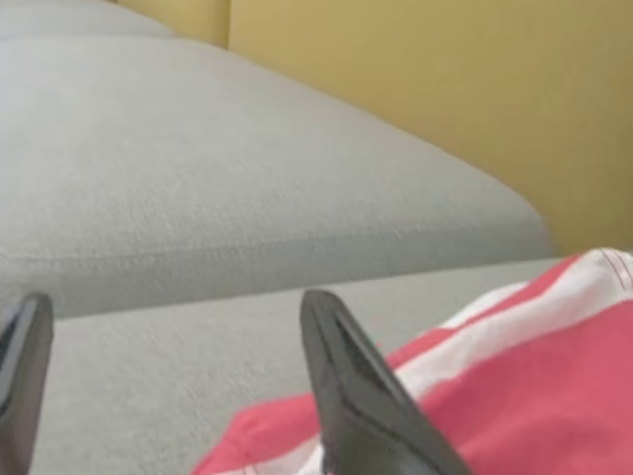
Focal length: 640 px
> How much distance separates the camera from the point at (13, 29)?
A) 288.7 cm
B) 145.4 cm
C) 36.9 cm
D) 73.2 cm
B
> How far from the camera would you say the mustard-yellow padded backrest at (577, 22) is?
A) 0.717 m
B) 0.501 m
A
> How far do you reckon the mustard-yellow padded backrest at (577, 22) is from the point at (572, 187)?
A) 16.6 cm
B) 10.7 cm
A
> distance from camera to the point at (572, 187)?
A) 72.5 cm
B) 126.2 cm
A
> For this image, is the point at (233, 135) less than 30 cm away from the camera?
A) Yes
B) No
B
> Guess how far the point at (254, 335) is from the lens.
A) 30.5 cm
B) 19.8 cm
A
